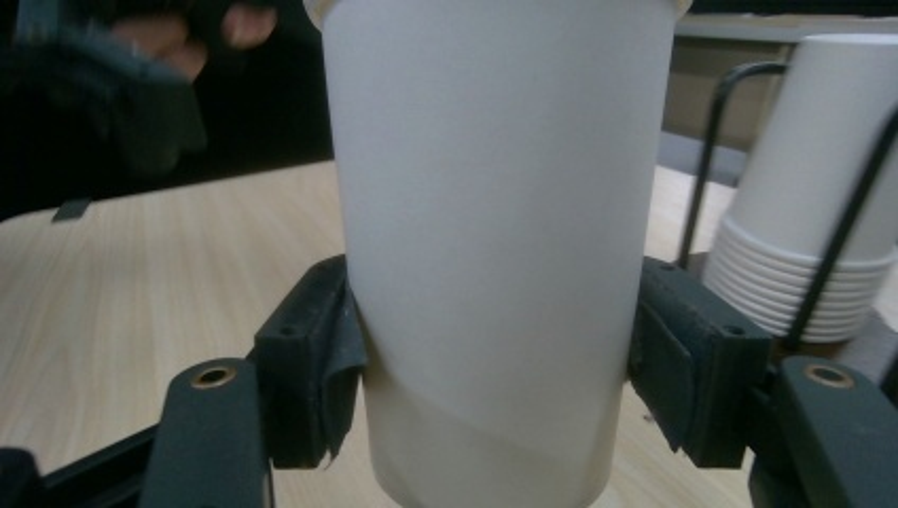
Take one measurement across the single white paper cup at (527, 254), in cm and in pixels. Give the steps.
Real span ≈ 4.8 cm
Opposite edges: (346, 254), (642, 254)
Apparent span = 642 − 346 = 296 px
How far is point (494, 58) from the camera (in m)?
0.055
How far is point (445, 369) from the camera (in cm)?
7.1
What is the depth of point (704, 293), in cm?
7.6
